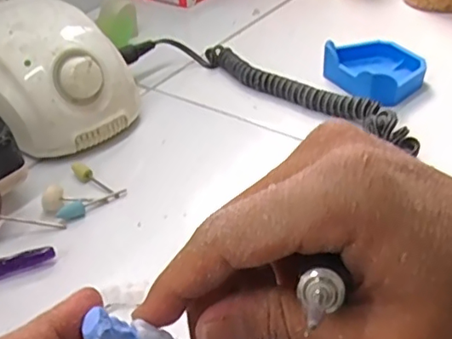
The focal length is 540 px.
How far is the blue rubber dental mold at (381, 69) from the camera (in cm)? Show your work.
Edge pixels: (324, 50), (423, 83)
True size ≈ 8.4 cm
Apparent size = √((423 - 324)² + (83 - 50)²) = 104 px
Distance = focal length · true size / apparent size = 540 · 8.4 / 104 = 43.6 cm
